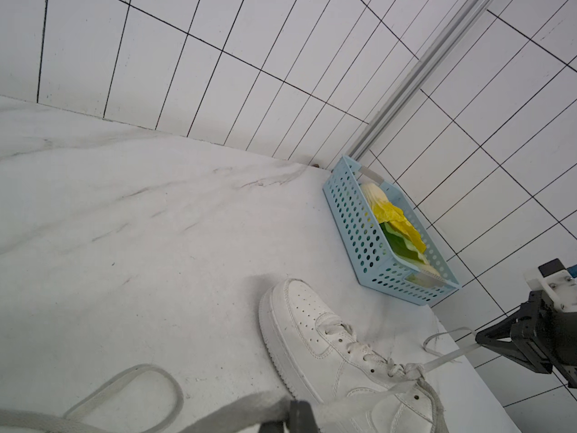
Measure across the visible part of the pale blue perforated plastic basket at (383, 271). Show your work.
True span ≈ 31.1 cm
Opposite edges: (336, 164), (422, 304)
Span in pixels = √((422 - 336)² + (304 - 164)²) = 164 px
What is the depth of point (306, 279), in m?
0.455
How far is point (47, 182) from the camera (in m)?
0.302
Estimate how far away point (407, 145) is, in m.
0.715
